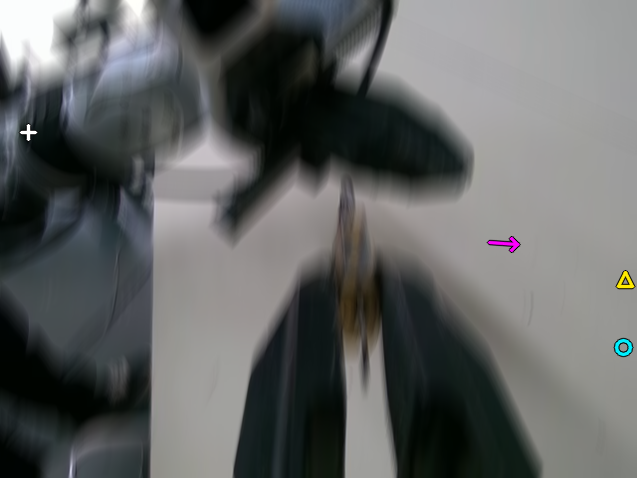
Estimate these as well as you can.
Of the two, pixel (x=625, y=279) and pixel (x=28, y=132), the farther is pixel (x=28, y=132).
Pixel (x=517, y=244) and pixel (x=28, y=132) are 30.4 centimeters apart.
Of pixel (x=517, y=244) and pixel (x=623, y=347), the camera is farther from pixel (x=517, y=244).
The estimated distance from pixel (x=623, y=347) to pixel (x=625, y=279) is 3.9 centimeters.
